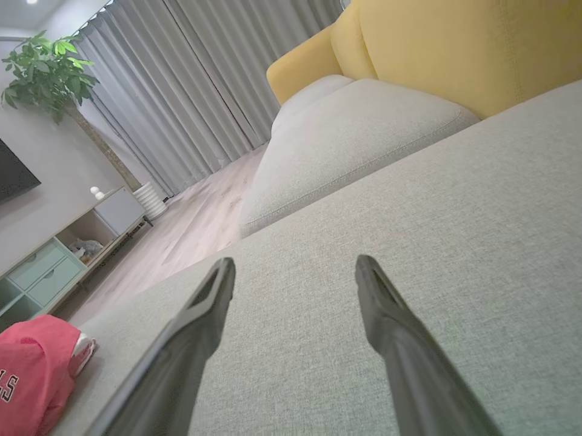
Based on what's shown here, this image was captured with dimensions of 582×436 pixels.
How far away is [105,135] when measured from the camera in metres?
3.47

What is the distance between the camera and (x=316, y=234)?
1.166ft

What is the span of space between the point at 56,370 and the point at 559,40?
818mm

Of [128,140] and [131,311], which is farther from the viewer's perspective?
[128,140]

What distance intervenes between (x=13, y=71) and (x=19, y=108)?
359 millimetres

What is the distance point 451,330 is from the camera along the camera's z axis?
18.0 cm

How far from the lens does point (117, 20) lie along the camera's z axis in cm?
322.7

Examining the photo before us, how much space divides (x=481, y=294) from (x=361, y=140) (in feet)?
1.70

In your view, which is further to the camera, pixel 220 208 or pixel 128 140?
pixel 128 140

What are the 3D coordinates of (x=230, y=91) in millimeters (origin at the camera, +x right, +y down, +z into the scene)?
(-686, -1426, 3483)

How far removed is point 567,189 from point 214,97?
146.23 inches

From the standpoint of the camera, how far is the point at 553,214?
211mm

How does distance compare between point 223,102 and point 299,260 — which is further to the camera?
point 223,102

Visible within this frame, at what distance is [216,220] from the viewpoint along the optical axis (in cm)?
206.0

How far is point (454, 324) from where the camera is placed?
18.2cm

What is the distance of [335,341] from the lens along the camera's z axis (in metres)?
0.21

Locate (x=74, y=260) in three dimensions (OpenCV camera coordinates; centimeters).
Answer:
(-158.5, 31.2, 214.0)

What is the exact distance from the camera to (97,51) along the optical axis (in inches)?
131.92

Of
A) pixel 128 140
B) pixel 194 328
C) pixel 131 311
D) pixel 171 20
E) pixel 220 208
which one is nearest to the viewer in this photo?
pixel 194 328

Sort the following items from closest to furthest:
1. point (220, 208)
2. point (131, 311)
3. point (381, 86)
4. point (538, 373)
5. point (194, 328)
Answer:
point (194, 328)
point (538, 373)
point (131, 311)
point (381, 86)
point (220, 208)

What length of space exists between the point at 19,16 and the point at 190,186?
89.53 inches

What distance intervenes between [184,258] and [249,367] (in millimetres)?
1644

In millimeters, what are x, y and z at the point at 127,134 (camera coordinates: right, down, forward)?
(-1997, -1023, 3718)
